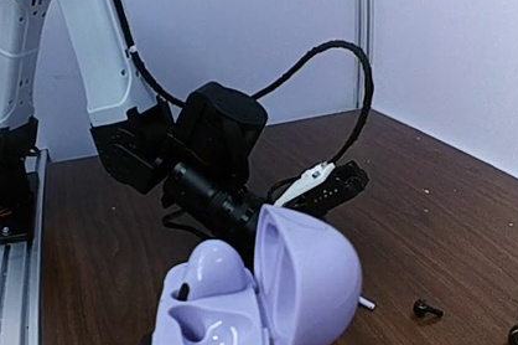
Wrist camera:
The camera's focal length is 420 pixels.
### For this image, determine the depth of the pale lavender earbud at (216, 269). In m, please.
0.084

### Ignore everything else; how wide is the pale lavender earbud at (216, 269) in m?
0.012

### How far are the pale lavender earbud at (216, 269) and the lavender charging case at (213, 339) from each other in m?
0.016

